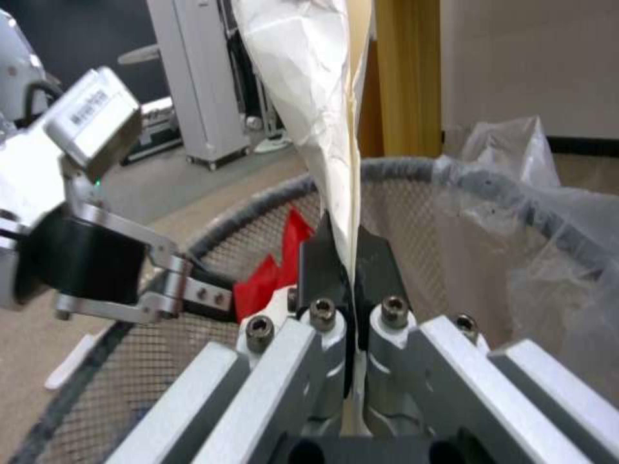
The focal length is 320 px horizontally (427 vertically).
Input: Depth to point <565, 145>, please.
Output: approximately 1.22 m
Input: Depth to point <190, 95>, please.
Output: approximately 2.13 m
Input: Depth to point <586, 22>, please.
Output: approximately 1.10 m
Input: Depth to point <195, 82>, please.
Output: approximately 2.06 m
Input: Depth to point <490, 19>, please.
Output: approximately 1.31 m
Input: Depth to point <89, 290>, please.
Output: approximately 0.16 m
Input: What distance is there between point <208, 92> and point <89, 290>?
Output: approximately 2.17 m
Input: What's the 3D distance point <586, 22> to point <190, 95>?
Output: approximately 2.07 m
